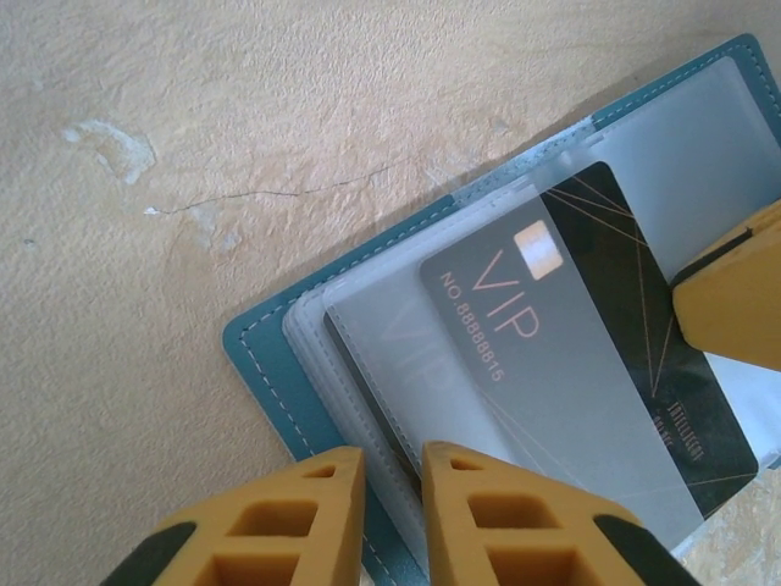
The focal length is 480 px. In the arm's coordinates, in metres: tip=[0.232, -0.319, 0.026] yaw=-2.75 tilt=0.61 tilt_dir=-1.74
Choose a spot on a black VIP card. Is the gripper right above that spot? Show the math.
Black VIP card: pixel (505, 287)
Spot straight below the gripper: (386, 460)
Offset right in the image ≈ 0.025 m
Offset up in the image ≈ 0.035 m
Image right, in the arm's axes = (cos(yaw), sin(yaw)) = (cos(-2.75), sin(-2.75)) = (-0.924, -0.382)
Image up, in the arm's axes = (-sin(yaw), cos(yaw)) = (0.382, -0.924)
Move = offset right · image right + offset up · image up = 0.025 · (-0.924, -0.382) + 0.035 · (0.382, -0.924) = (-0.010, -0.042) m
New position = tip + move = (0.232, -0.319) + (-0.010, -0.042) = (0.222, -0.361) m
Distance to move = √((-0.010)² + (-0.042)²) = 0.043 m
Lined up (within 0.02 m)? 0.043 ≥ 0.02, so no
